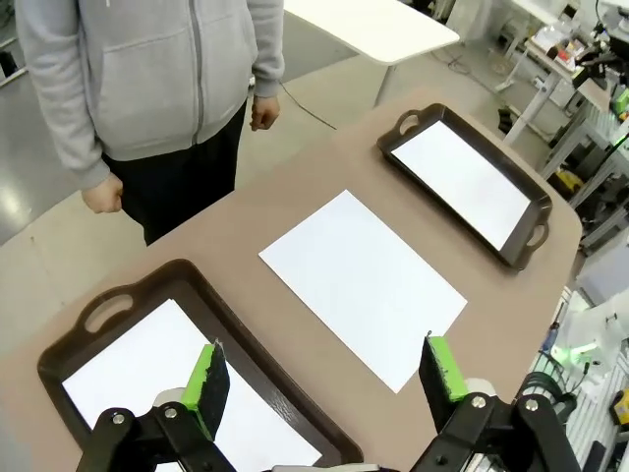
- Can you tell how far point (80, 113) is from the camera? Roughly is fine.
- around 47 cm
- Would you say point (424, 406) or point (461, 315) is farther from the camera?
- point (461, 315)
- How far is point (554, 222) located from point (424, 406)? Roughly is fine.
- around 58 cm
- distance camera point (554, 222)
Roughly is fine.
- around 73 cm
